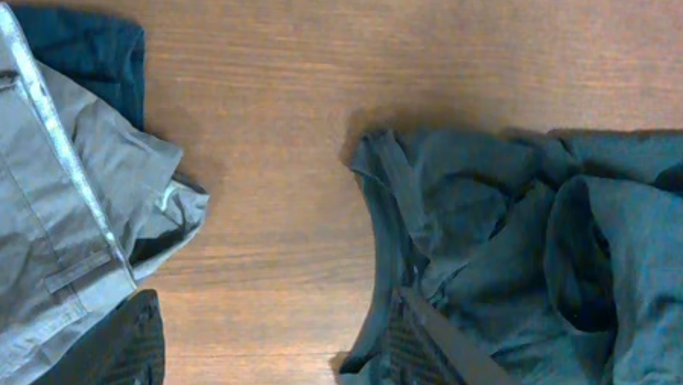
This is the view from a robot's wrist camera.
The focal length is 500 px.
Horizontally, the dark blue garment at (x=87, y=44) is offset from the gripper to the left.
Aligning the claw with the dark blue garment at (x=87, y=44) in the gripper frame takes 157 millimetres left and 35 millimetres down.
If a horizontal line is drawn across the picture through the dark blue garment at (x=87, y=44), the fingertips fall below it.
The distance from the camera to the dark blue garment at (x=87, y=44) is 401 millimetres.
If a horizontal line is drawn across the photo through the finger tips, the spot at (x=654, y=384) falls below it.
